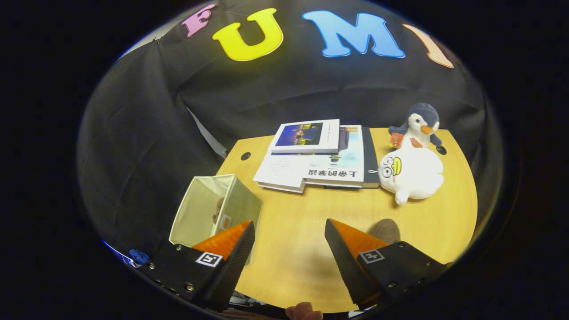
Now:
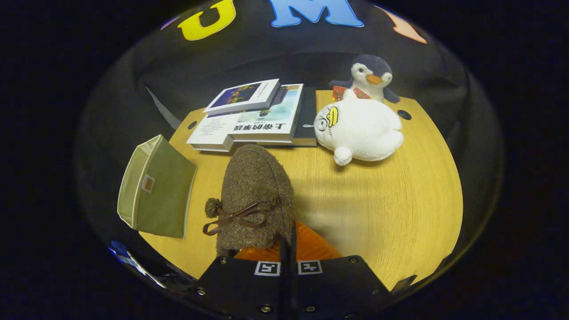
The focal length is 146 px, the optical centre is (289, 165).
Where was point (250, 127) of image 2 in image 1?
[325, 173]
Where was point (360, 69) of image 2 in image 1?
[417, 120]
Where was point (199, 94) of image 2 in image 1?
[249, 122]
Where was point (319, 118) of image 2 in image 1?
[384, 167]
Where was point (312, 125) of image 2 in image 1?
[376, 171]
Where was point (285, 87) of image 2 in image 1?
[345, 129]
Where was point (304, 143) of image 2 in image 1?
[368, 186]
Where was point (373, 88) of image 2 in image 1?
[424, 136]
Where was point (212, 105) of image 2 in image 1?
[276, 142]
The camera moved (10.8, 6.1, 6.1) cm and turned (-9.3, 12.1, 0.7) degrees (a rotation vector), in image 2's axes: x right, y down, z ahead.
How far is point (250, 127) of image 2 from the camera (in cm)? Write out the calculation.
Match in image 1: (325, 173)
Lens distortion: too large to triangulate
Depth by eye ≈ 33.2 cm
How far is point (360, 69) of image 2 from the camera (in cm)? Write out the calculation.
Match in image 1: (417, 120)
Lens distortion: too large to triangulate
Depth by eye ≈ 21.6 cm
